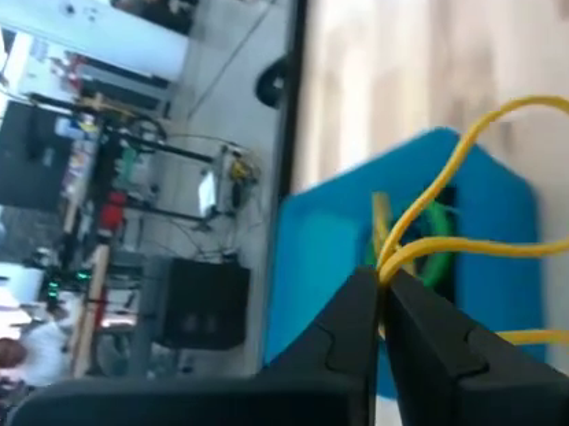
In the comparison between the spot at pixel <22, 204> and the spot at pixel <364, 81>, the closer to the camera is the spot at pixel <364, 81>.
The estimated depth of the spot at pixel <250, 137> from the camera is 3.3m.
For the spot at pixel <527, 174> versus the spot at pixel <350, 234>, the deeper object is the spot at pixel <350, 234>.
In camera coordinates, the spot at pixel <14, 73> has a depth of 4.7m.
